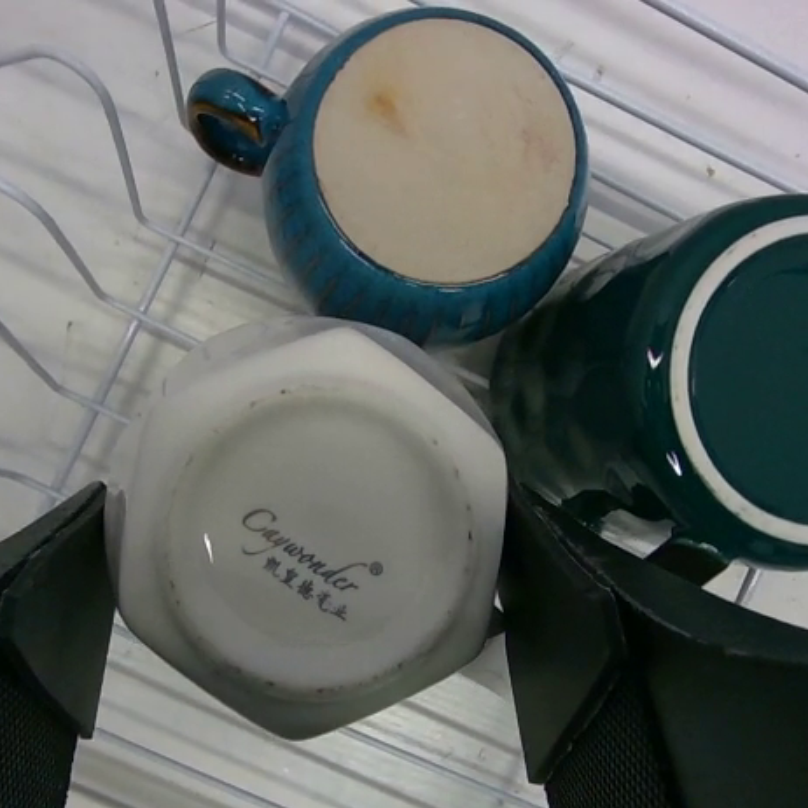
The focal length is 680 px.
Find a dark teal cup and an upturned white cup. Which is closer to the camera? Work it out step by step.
Dark teal cup: pixel (730, 375), depth ≈ 13.6 cm
Upturned white cup: pixel (310, 525), depth ≈ 10.9 cm
Depths: 10.9 < 13.6
Closer to the camera: upturned white cup
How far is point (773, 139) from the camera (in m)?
0.249
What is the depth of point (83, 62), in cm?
23.5
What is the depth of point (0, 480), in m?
0.229
